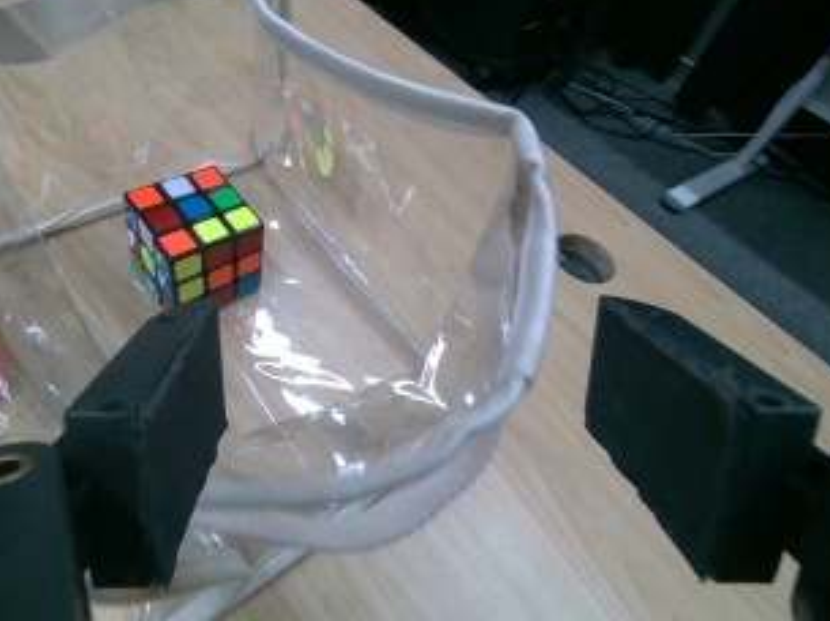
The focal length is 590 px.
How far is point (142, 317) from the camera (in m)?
0.336
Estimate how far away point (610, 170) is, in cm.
167.6
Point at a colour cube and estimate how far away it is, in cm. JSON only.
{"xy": [194, 221], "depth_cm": 31.1}
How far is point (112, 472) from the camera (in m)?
0.067
